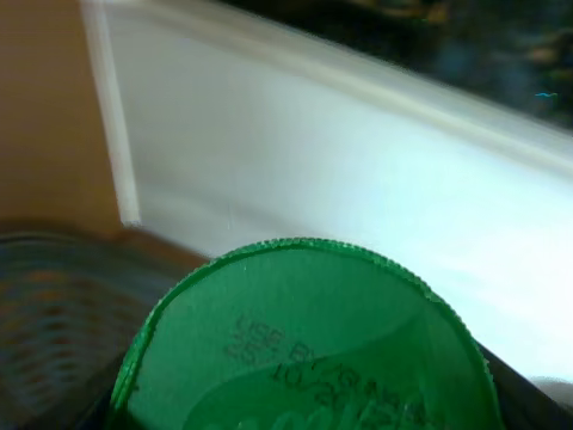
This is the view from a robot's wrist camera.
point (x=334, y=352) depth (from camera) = 65 millimeters
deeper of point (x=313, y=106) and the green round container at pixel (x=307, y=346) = point (x=313, y=106)
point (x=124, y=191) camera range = 586 millimeters
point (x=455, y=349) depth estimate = 66 millimeters
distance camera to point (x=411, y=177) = 461 millimeters
